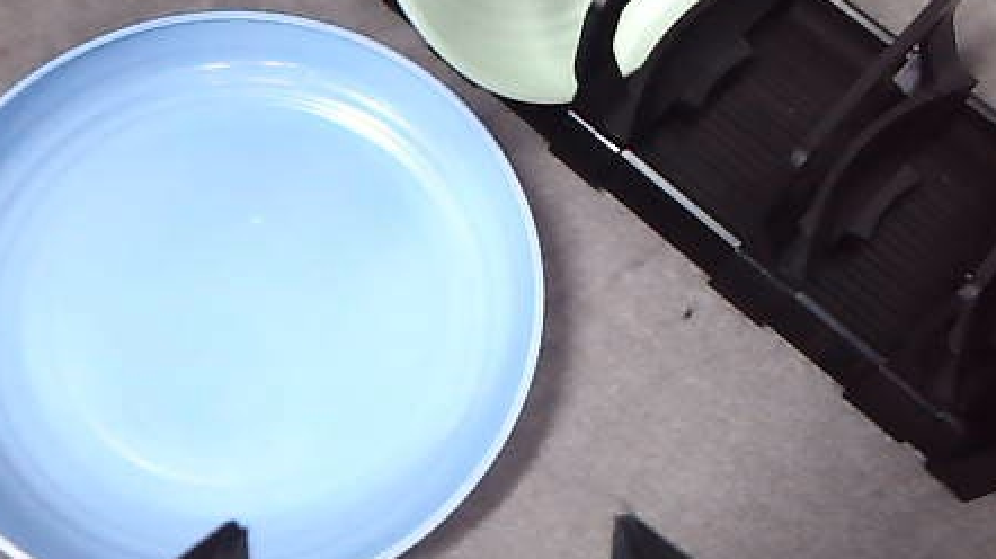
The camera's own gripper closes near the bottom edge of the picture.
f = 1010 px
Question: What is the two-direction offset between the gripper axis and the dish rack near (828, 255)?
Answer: Right 5.3 inches, down 1.4 inches.

